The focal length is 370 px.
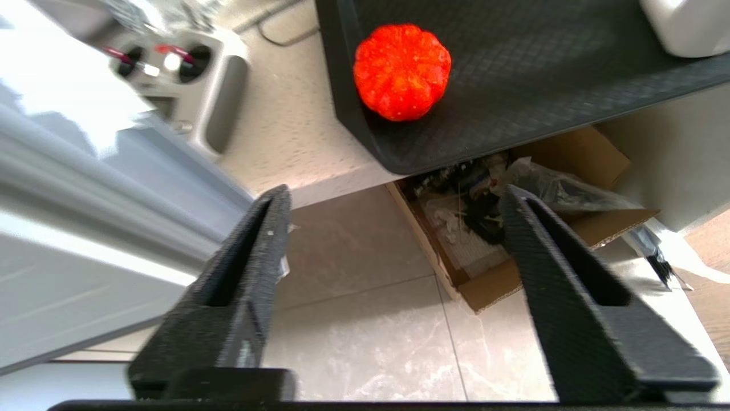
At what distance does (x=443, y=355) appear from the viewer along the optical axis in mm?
1069

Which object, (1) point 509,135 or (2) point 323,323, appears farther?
(2) point 323,323

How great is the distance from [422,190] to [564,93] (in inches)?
33.69

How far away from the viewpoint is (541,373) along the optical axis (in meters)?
1.000

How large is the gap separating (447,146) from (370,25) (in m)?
0.180

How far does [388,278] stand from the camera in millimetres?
1185

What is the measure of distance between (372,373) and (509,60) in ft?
3.218

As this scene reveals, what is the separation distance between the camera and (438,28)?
379 mm

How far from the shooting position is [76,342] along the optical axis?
40.6cm

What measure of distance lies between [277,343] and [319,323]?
5.82 inches

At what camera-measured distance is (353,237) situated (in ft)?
4.146

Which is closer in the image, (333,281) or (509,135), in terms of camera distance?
(509,135)

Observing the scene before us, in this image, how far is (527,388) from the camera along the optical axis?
0.995m

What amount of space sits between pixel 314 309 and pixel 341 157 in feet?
2.981

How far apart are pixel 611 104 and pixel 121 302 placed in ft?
1.501

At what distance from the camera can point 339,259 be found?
4.080ft

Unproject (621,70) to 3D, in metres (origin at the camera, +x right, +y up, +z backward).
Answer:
(0.211, 0.109, -0.308)

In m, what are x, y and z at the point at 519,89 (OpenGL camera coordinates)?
(0.133, 0.098, -0.325)

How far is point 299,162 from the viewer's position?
39.6 cm

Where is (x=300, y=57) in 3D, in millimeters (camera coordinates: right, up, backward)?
(-79, 176, -454)

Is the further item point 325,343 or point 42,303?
point 325,343
